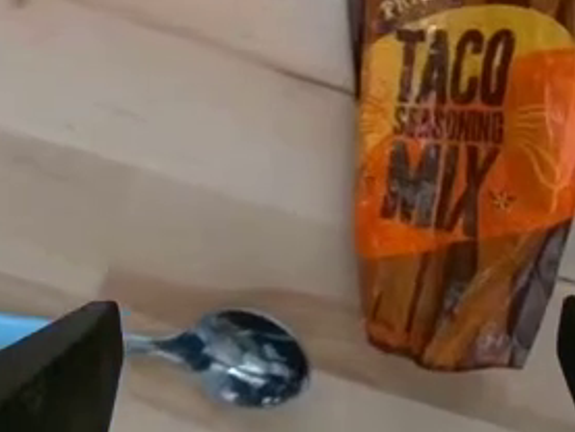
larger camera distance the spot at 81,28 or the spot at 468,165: the spot at 81,28
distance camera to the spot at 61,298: 218 mm
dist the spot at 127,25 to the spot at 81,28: 15 mm
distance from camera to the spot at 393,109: 185 mm
